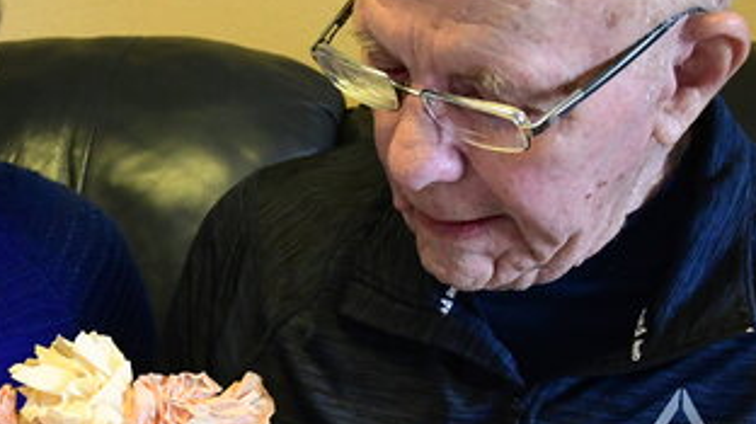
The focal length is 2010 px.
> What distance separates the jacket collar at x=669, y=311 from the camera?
The camera is separated from the jacket collar at x=669, y=311 by 87.9 cm.
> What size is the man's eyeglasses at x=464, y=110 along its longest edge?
The longest measurement of the man's eyeglasses at x=464, y=110 is around 16.1 cm.
